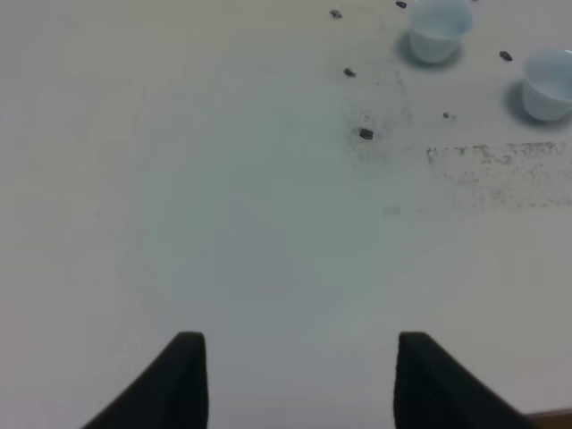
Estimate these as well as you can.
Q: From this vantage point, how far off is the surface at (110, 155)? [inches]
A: It's roughly 16 inches from the lens.
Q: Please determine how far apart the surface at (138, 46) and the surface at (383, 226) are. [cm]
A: Around 27 centimeters, point to point.
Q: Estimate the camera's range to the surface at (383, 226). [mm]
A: Estimated at 386 millimeters.
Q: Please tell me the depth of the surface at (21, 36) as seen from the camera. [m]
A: Roughly 0.47 meters from the viewpoint.
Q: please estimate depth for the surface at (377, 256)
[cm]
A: 37 centimeters or so.
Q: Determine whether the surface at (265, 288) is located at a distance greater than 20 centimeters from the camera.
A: Yes.
